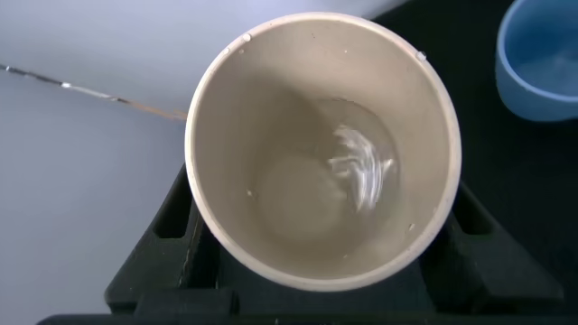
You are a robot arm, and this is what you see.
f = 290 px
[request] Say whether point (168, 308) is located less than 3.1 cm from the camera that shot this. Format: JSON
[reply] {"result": false}
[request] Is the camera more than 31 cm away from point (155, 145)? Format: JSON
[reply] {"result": true}
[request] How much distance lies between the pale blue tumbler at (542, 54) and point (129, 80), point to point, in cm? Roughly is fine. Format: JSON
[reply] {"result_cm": 41}
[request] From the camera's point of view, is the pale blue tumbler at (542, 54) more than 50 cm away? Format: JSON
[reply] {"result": false}
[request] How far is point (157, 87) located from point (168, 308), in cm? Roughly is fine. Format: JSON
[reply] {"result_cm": 36}
